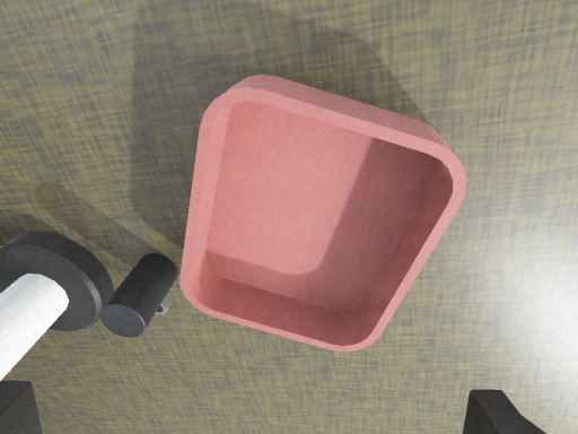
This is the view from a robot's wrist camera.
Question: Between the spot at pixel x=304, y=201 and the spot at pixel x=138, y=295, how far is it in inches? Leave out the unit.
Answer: 4.9

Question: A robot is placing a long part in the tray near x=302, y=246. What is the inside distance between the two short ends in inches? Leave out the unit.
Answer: 5.5

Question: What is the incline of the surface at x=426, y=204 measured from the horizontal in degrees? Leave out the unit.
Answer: 89

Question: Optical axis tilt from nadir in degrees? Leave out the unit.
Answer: 31

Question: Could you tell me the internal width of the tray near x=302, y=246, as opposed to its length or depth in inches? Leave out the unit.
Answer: 4.8

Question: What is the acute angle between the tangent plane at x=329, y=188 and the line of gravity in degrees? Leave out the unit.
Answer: 90

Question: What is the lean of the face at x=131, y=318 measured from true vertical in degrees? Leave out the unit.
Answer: 89

